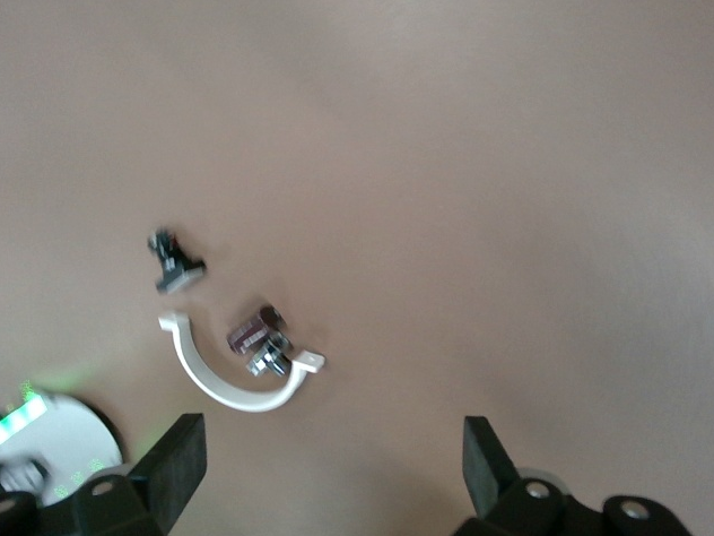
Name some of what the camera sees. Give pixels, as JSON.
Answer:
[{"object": "ring", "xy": [223, 383]}]

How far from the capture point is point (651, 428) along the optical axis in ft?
1.30

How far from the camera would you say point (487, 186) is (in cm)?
37.3

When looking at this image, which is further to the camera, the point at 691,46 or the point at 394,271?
the point at 394,271

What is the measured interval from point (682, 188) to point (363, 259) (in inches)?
10.55

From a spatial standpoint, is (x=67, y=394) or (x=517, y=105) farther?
(x=67, y=394)

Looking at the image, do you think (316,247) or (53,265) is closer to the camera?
(316,247)

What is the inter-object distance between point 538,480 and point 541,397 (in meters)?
0.34

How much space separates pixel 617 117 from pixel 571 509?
32.1 centimetres

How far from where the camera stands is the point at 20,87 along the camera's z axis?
48.3cm

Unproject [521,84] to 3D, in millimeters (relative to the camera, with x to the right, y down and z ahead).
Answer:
(129, -143, 341)

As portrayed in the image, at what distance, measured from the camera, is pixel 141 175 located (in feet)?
1.55

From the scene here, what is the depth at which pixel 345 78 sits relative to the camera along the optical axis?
379mm

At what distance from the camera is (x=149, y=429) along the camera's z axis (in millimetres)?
607

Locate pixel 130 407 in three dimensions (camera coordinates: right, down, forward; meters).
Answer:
(-0.314, 0.194, 0.604)

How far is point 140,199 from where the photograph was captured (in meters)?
0.48

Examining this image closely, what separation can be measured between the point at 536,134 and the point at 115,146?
0.42m

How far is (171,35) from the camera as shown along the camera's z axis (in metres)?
0.41
